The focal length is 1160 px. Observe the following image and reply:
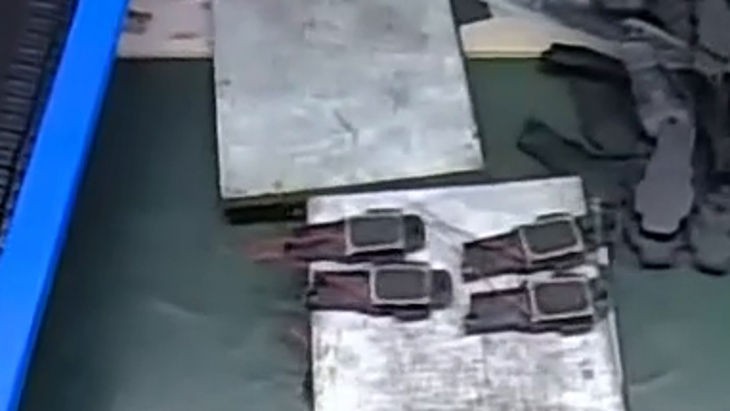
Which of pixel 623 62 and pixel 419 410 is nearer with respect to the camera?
pixel 419 410

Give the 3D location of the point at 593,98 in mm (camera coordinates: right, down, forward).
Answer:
(73, -34, 370)

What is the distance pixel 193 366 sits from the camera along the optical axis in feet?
1.084

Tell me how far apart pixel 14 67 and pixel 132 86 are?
1.47 inches

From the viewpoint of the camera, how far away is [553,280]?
316 mm

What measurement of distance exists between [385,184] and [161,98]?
8.1cm

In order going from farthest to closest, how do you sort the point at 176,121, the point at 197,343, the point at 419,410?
the point at 176,121, the point at 197,343, the point at 419,410

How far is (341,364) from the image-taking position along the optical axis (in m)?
0.309

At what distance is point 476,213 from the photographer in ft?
1.079

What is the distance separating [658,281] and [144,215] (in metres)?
0.155

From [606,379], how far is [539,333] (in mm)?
21

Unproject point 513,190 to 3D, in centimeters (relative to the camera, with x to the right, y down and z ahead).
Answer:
(4.3, -0.4, 33.4)

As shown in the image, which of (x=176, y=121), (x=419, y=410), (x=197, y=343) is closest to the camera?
(x=419, y=410)

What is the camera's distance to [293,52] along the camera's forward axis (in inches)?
14.83

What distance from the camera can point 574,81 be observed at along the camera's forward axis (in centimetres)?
37.5

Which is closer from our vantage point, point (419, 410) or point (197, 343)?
point (419, 410)

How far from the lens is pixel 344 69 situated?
372 millimetres

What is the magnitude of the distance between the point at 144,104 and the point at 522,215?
0.422 ft

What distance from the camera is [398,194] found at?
339mm

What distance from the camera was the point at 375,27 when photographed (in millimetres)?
381

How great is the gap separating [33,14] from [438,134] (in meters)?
0.140

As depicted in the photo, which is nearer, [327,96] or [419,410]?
[419,410]

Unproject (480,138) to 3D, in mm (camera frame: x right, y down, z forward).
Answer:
(36, -21, 357)
